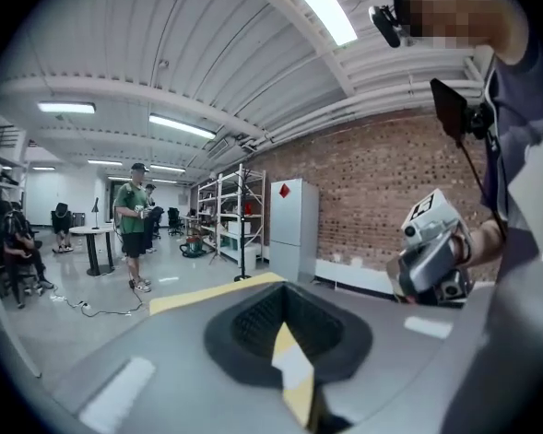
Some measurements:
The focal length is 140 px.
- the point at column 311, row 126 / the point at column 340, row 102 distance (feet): 2.1
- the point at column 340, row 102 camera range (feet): 4.4
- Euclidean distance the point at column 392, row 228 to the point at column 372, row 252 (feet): 1.3
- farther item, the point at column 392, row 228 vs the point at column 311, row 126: point at column 311, row 126
